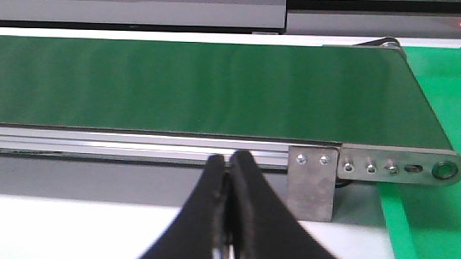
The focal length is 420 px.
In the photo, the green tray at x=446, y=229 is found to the right of the gripper.
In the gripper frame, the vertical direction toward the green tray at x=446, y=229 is down.
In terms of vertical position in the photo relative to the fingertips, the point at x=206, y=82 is further up.
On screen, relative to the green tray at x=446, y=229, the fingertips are higher.
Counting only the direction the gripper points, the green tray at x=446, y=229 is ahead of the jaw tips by 150 millimeters.
